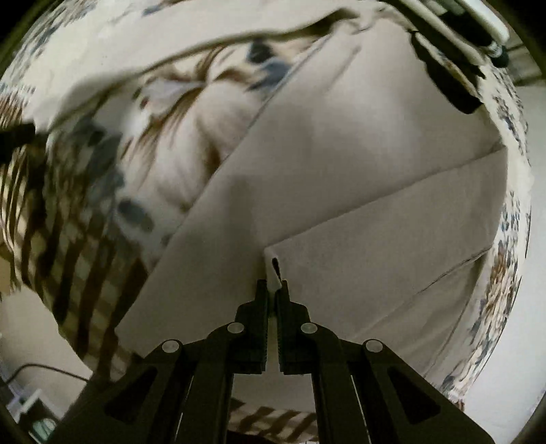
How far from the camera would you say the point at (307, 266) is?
~0.11 m

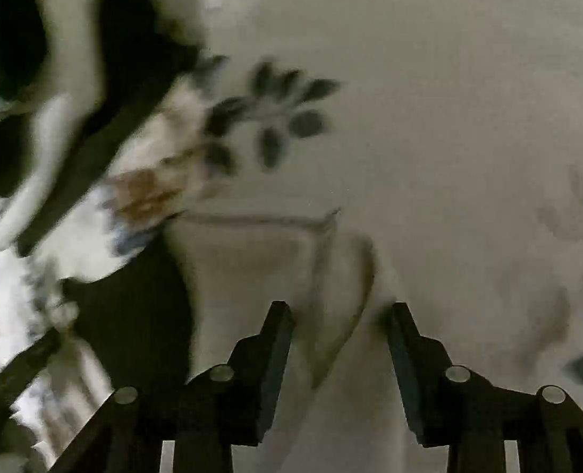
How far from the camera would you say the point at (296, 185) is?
~0.13 m

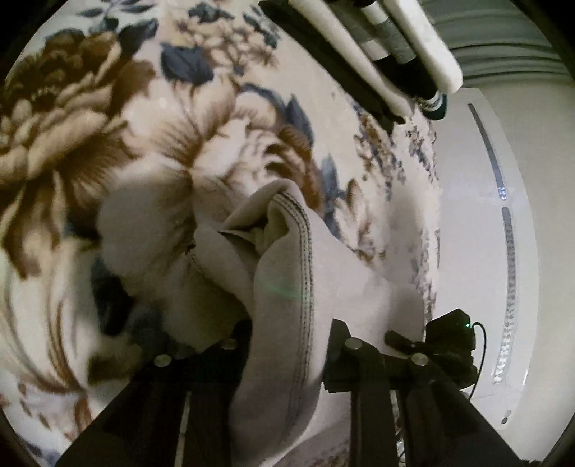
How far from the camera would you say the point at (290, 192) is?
~0.09 m

